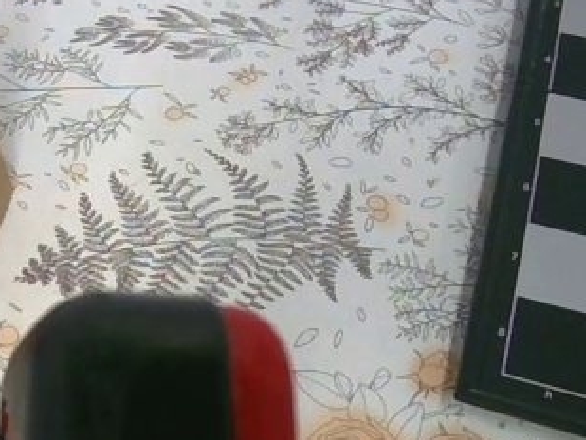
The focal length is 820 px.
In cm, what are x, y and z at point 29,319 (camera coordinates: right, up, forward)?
(-11.4, -4.3, 34.3)

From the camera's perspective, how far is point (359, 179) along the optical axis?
402 millimetres

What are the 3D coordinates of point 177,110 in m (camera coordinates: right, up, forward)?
(-0.058, 0.054, 0.411)

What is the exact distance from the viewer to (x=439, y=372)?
0.356m

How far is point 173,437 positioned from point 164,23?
404 mm

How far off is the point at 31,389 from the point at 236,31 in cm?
39.7

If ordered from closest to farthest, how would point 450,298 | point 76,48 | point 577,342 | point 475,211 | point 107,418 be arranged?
1. point 107,418
2. point 577,342
3. point 450,298
4. point 475,211
5. point 76,48

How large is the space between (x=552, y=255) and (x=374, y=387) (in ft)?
0.299

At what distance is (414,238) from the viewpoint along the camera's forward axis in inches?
15.30

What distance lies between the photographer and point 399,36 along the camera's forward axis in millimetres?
450

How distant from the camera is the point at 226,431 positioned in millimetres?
60

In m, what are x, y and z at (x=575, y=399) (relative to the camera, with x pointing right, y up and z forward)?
(0.105, -0.069, 0.335)

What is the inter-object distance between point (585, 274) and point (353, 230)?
94mm

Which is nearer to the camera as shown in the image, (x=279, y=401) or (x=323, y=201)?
(x=279, y=401)

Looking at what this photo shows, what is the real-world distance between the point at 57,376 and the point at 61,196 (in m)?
0.332

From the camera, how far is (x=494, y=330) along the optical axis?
1.139 feet

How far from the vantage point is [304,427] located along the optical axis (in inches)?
13.21

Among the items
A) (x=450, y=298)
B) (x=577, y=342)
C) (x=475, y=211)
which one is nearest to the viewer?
(x=577, y=342)

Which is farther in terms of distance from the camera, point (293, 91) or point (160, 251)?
point (293, 91)

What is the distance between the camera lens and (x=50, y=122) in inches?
15.73

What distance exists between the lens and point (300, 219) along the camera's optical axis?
0.387 metres

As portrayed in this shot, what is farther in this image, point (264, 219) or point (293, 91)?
point (293, 91)
